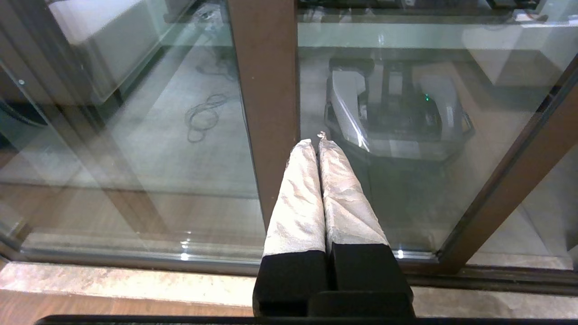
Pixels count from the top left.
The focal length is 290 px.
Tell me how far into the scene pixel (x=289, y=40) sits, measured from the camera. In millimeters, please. 315 mm.
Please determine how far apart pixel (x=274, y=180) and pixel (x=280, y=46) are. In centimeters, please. 23.0 cm.
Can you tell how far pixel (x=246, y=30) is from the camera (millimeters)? 304 mm.
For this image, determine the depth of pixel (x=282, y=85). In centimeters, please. 35.6 cm.
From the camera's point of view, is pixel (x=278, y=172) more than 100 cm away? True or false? False.
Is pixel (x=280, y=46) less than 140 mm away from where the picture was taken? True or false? False.
